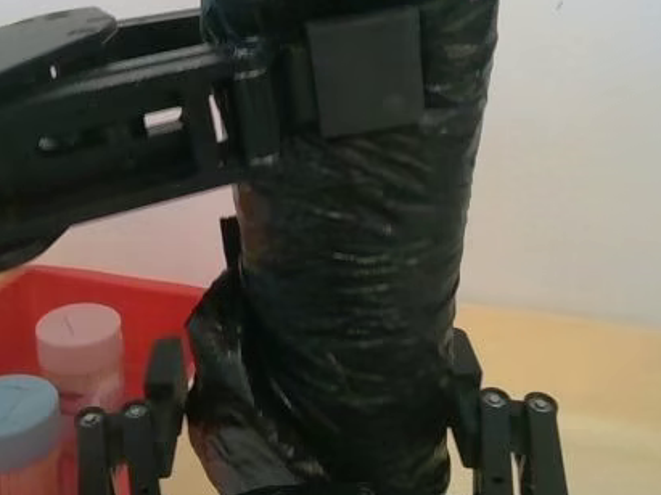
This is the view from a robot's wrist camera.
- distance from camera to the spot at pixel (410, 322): 13 cm
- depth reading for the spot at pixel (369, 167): 11 cm
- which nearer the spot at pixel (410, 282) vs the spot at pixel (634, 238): the spot at pixel (410, 282)
